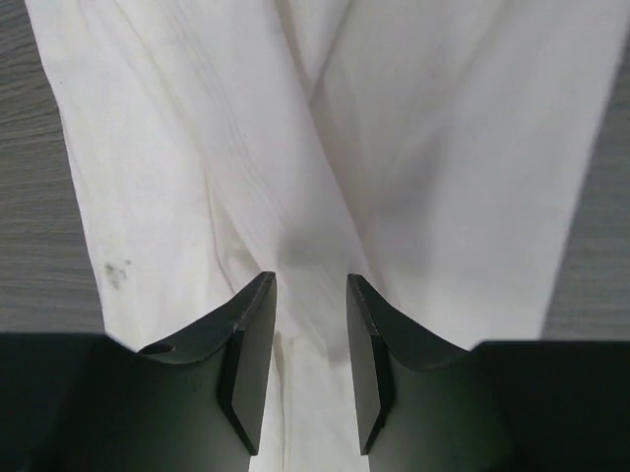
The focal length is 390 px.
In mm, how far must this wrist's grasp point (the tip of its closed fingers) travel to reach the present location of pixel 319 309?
34

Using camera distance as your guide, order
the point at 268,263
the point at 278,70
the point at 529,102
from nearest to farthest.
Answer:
1. the point at 529,102
2. the point at 278,70
3. the point at 268,263

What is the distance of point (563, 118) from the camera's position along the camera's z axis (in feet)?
0.410

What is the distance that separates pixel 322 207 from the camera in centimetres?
16.0

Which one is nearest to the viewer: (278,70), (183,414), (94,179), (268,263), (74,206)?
(183,414)

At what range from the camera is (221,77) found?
155mm

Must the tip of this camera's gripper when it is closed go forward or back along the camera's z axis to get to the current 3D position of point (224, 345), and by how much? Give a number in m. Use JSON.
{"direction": "back", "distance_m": 0.072}

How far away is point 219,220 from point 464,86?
0.381 feet

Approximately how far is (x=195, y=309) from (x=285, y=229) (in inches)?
3.07

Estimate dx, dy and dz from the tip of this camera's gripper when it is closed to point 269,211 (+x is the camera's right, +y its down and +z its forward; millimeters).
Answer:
(-18, -28, 18)

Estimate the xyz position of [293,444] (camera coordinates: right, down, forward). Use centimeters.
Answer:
(-1.3, 12.0, 21.8)

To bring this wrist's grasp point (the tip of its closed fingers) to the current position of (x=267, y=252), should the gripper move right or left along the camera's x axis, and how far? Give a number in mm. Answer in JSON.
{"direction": "left", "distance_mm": 20}

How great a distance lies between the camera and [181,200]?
0.605 feet

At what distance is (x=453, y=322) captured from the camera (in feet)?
0.539

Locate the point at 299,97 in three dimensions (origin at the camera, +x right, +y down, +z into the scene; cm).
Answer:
(-0.6, -5.3, 14.9)

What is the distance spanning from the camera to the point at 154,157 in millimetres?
184

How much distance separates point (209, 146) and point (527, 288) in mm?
143

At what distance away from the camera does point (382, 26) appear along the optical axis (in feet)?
0.443

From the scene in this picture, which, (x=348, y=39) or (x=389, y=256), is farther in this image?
(x=389, y=256)

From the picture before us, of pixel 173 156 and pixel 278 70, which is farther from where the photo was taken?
pixel 173 156

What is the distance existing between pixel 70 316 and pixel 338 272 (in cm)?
21.5

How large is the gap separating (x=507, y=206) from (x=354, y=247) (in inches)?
2.40

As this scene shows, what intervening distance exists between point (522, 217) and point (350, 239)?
66 mm

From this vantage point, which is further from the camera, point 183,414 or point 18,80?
point 18,80

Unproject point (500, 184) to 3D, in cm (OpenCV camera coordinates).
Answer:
(6.7, -1.9, 13.9)

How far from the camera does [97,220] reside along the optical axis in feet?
0.718

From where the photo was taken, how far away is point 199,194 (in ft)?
0.585
